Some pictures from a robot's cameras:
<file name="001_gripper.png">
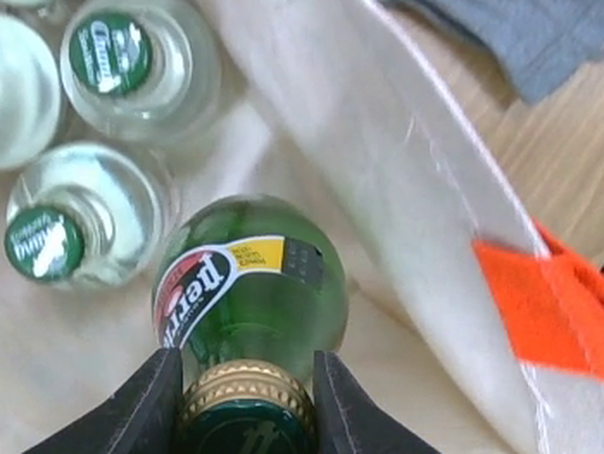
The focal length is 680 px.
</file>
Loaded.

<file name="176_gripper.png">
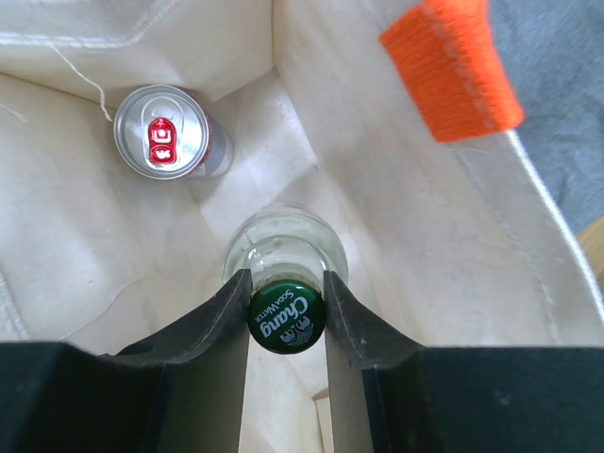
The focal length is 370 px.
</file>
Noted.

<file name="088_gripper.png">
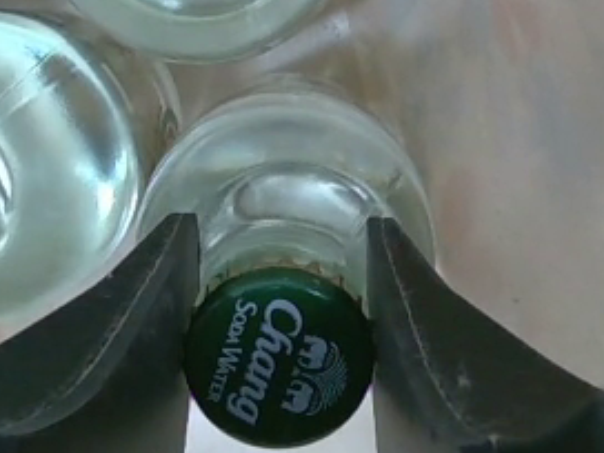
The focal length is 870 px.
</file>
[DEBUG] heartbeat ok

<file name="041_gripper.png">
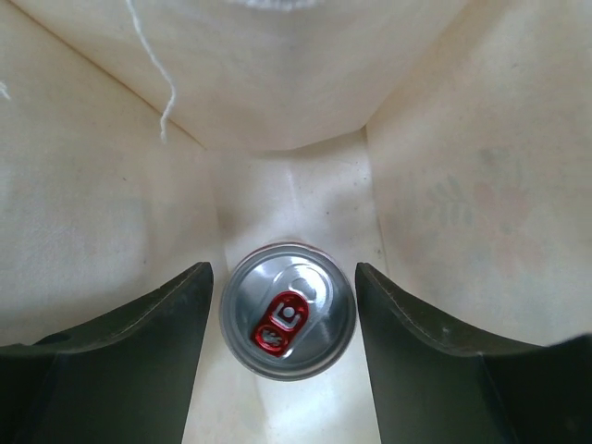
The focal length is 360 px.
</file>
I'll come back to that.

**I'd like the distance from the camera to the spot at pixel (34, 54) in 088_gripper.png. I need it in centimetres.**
16.7 centimeters

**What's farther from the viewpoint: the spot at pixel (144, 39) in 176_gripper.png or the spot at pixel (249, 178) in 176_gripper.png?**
the spot at pixel (249, 178) in 176_gripper.png

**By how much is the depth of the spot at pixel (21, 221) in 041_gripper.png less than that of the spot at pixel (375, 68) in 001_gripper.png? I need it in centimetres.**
9.0 centimeters

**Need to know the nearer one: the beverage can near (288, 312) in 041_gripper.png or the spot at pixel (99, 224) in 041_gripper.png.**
the spot at pixel (99, 224) in 041_gripper.png

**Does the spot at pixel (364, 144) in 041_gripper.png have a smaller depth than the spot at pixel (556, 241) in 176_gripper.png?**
no

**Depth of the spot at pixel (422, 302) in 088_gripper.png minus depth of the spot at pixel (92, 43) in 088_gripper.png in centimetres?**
-7.6 centimeters

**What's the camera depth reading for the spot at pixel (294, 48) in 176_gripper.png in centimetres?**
21.6 centimeters

